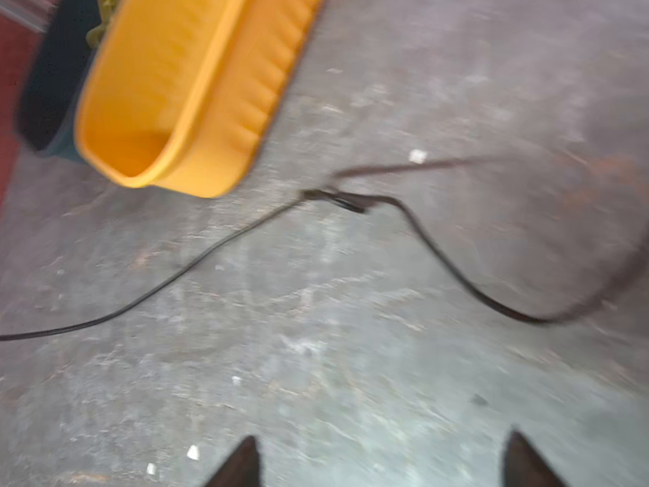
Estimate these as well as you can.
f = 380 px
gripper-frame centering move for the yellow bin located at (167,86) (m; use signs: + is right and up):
-0.190, 0.049
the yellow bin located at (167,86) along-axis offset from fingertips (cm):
31.7
